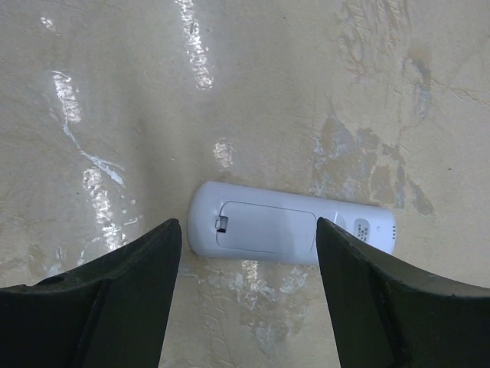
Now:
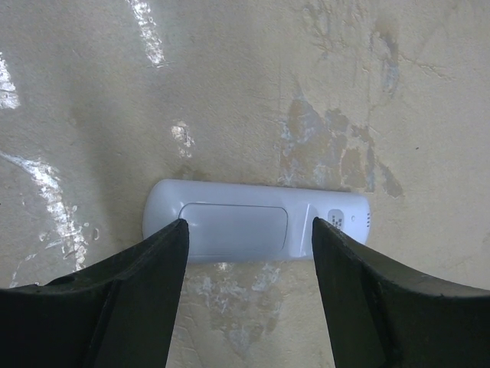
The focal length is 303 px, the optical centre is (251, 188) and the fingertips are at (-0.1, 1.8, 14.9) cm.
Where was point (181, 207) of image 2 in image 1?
[221, 205]
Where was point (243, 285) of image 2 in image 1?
[271, 286]
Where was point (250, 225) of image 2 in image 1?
[280, 227]
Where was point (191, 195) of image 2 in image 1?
[229, 196]
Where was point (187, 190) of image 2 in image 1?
[226, 191]
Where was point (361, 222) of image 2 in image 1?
[387, 233]
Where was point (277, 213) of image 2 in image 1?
[305, 217]
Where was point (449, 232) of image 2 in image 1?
[486, 256]
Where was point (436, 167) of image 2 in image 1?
[471, 189]
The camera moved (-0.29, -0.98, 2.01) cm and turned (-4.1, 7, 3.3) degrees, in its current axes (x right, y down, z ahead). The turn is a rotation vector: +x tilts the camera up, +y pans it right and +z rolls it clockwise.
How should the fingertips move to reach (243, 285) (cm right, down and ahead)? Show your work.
In image 1: (271, 286)
Lens distortion: small
Without the rotation = (271, 286) rotated by (4.1, -7, -3.3) degrees = (239, 262)
Shift in y = 262 - 285 = -23 px
Pixels from centre = 262 - 188 = 74 px
Depth = (focal length · move down - pixels from centre · move ahead) / shift = (303 · (-0.98) - 74 · 2.01) / (-23) = (-296.94 - 148.74) / (-23) = -445.68 / (-23) = 19.4 cm
Right of the camera = (x - centre x) · depth / focal length = (243 - 251) · 19.4 / 303 = -0.5 cm
Down from the camera = (y - centre y) · depth / focal length = (285 - 188) · 19.4 / 303 = 6.2 cm
Offset = (right, down, depth) - fingertips = (-0.5, 6.2, 19.4) - (-0.1, 1.8, 14.9) = (-0.4, 4.4, 4.5) cm
Would closing now pinch that exact spot? no
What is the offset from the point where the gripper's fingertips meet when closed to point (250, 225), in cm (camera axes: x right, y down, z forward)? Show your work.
In image 1: (280, 227)
Lens distortion: small
Without the rotation = (280, 227) rotated by (4.1, -7, -3.3) degrees = (244, 204)
Shift in y = 204 - 225 = -21 px
Pixels from centre = 204 - 188 = 16 px
Depth = (focal length · move down - pixels from centre · move ahead) / shift = (303 · (-0.98) - 16 · 2.01) / (-21) = (-296.94 - 32.16) / (-21) = -329.1 / (-21) = 15.7 cm
Right of the camera = (x - centre x) · depth / focal length = (250 - 251) · 15.7 / 303 = -0.1 cm
Down from the camera = (y - centre y) · depth / focal length = (225 - 188) · 15.7 / 303 = 1.9 cm
Offset = (right, down, depth) - fingertips = (-0.1, 1.9, 15.7) - (-0.1, 1.8, 14.9) = (0.0, 0.1, 0.8) cm
Would closing now pinch that exact spot? yes
